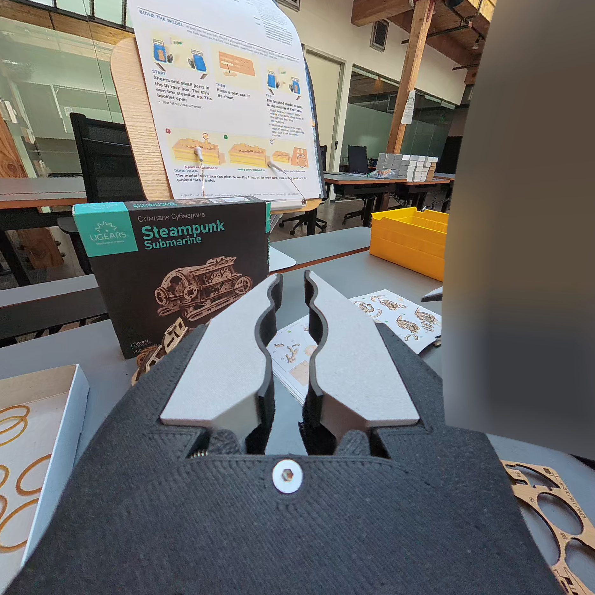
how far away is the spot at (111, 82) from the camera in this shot Approximately 3.19 meters.
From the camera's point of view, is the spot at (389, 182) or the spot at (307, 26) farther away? The spot at (307, 26).
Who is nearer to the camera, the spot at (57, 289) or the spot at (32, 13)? The spot at (57, 289).
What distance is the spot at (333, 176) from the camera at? Approximately 2.57 meters.
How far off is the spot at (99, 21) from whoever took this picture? Approximately 2.87 meters.
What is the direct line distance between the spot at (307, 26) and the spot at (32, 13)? Approximately 3.36 meters.
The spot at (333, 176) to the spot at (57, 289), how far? Approximately 2.57 meters.
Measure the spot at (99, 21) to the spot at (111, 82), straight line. Approximately 0.54 meters.
